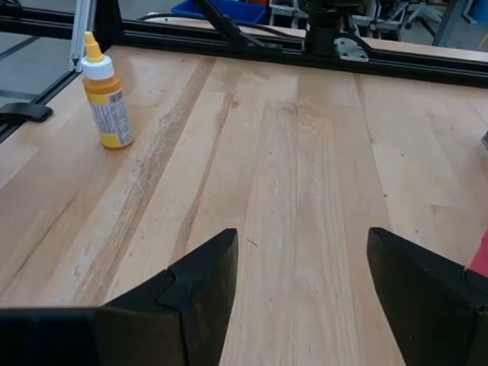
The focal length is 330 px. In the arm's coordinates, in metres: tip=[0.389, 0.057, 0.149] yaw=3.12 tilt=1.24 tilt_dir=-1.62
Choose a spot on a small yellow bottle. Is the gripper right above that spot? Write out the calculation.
Small yellow bottle: at (102, 84)
Going straight down, the gripper lands: below the picture
Gap right in the picture ≈ -0.170 m
Gap up in the picture ≈ 0.233 m
Picture right, in the arm's axes = (cos(yaw), sin(yaw)) = (cos(3.12), sin(3.12)) = (-1.000, 0.022)
Picture up, in the arm's axes = (-sin(yaw), cos(yaw)) = (-0.022, -1.000)
Move = gap right · picture right + gap up · picture up = -0.170 · (-1.000, 0.022) + 0.233 · (-0.022, -1.000) = (0.165, -0.237) m
Target = tip + move = (0.389, 0.057) + (0.165, -0.237) = (0.554, -0.180) m
Distance to move = √(0.165² + (-0.237)²) = 0.289 m
Lined up (within 0.02 m)? 0.289 ≥ 0.02, so no
